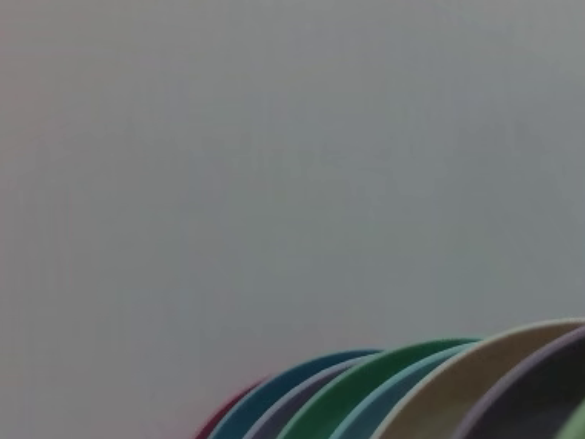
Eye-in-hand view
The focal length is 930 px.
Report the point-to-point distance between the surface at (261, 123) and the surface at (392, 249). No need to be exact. 89 mm.
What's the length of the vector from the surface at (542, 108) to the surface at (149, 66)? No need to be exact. 196 mm.
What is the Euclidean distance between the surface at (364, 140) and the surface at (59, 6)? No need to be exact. 158 mm.
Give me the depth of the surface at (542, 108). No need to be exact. 477 mm.
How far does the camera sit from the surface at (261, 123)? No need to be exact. 459 mm.
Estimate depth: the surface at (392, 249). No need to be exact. 462 mm.
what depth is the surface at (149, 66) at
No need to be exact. 451 mm.
